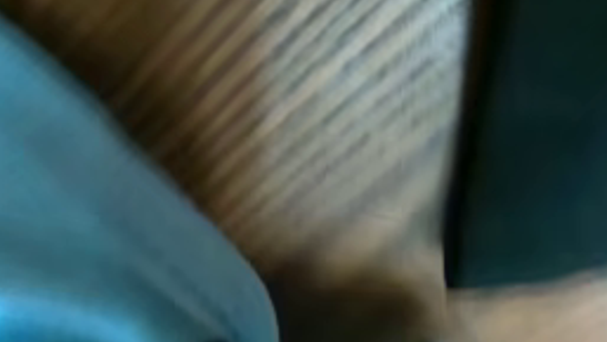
Of pixel (551, 100) and pixel (598, 303), which sits deeper in the scene? pixel (598, 303)
Estimate the real-world distance between pixel (438, 277) and pixel (530, 60). ~4.4 centimeters
how far away is pixel (317, 307) from the camera in this shot ~12.7 centimeters
What's the depth of pixel (327, 185) in this frame? ~10.7 centimeters
Which of these is closer to the viewer: pixel (301, 137) or pixel (438, 277)? pixel (301, 137)
the depth at pixel (530, 60)? ~9.1 centimeters
